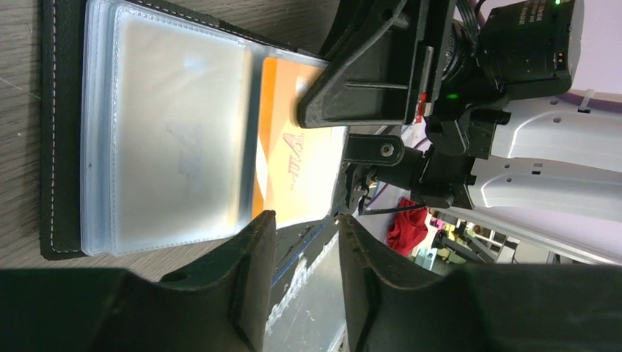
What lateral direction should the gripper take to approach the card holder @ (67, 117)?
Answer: left
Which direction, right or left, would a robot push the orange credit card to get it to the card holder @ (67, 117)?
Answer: left
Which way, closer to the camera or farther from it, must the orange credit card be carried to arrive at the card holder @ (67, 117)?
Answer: closer
